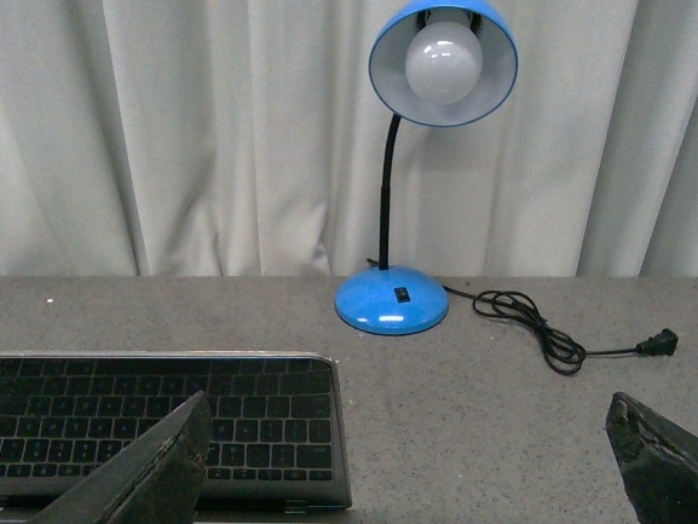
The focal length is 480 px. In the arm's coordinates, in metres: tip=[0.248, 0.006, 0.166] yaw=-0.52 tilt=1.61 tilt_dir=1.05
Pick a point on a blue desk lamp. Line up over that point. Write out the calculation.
Blue desk lamp: pixel (432, 73)
Where the gripper would land: below the image
Error right in the image: about 0.049 m
Error up in the image: about 0.329 m
Image right, in the arm's axes = (cos(yaw), sin(yaw)) = (cos(-0.52), sin(-0.52)) = (0.868, -0.497)
Image up, in the arm's axes = (-sin(yaw), cos(yaw)) = (0.497, 0.868)
Move = error right * image right + error up * image up = 0.049 * (0.868, -0.497) + 0.329 * (0.497, 0.868) = (0.206, 0.261) m
Target = tip + move = (0.248, 0.006) + (0.206, 0.261) = (0.454, 0.267) m
Distance to move = sqrt(0.206^2 + 0.261^2) = 0.333 m
Lined up before the move (within 0.02 m)? 0.333 >= 0.02, so no
